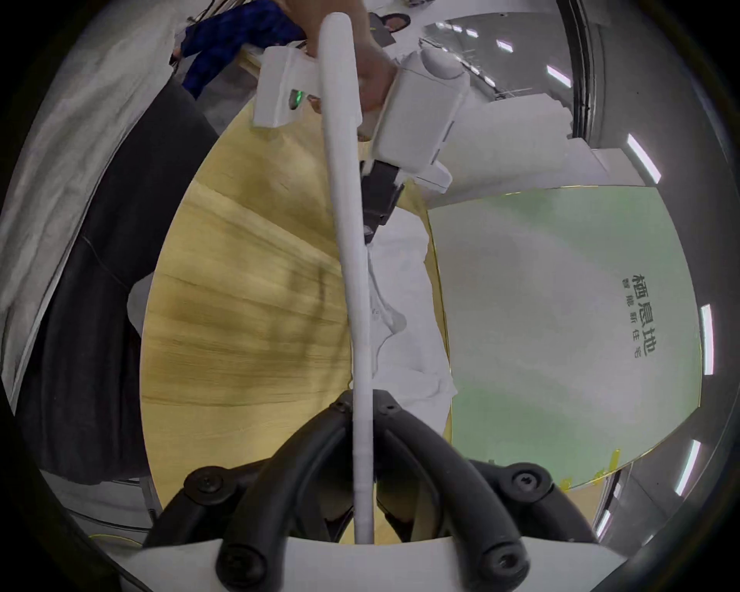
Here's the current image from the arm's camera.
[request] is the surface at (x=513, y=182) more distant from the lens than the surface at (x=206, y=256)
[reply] yes
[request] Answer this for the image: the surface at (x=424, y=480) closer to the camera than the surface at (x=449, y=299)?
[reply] yes
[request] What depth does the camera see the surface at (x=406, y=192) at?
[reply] The depth is 24.3 in.
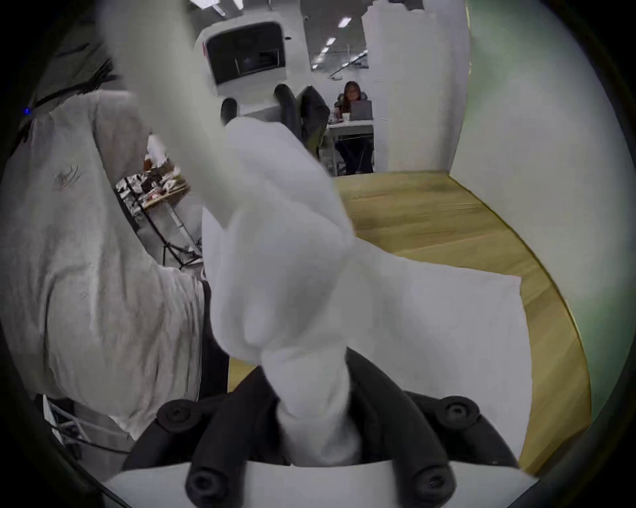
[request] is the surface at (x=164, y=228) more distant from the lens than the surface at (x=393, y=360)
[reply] yes
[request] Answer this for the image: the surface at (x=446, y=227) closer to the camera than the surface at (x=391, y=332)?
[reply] no
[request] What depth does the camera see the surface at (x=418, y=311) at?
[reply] The depth is 9.1 in.
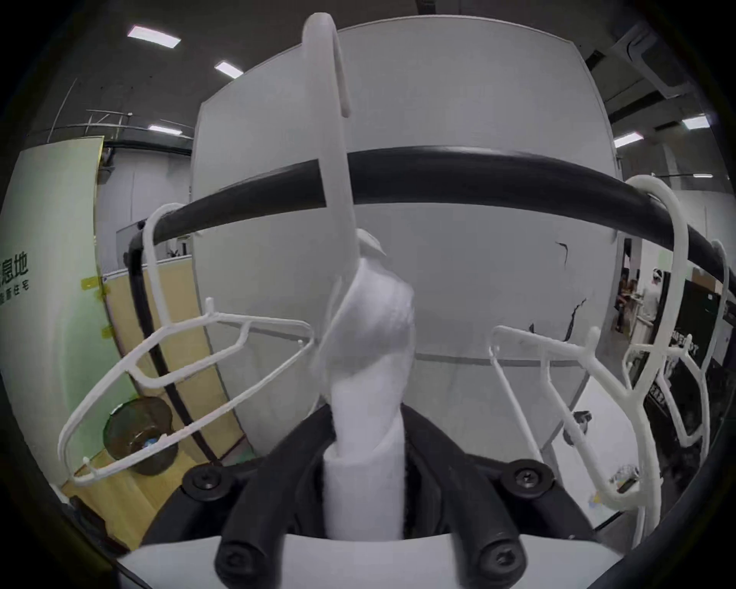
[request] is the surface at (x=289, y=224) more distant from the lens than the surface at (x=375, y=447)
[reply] yes
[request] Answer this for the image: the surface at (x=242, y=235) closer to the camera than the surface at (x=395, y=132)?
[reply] no
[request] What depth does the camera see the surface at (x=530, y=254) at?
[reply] The depth is 10.8 in.
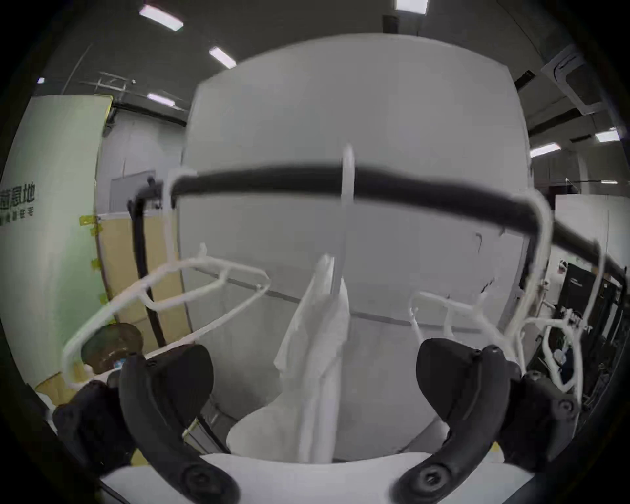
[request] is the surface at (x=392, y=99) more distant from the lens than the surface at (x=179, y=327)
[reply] no
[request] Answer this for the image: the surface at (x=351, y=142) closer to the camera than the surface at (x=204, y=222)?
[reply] yes
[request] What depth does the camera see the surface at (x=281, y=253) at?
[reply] The depth is 19.3 in.
